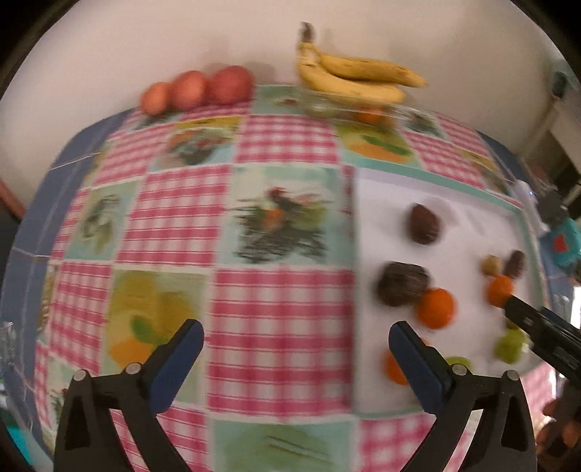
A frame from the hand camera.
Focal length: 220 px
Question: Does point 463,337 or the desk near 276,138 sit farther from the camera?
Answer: The farther one is the desk near 276,138.

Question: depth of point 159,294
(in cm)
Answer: Approximately 17 centimeters.

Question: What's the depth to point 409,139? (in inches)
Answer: I'd say 11 inches.

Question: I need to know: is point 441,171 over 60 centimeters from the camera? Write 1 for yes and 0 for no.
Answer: 0

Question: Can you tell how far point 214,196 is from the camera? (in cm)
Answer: 22 centimeters.

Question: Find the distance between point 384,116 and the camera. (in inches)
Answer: Close to 10 inches.

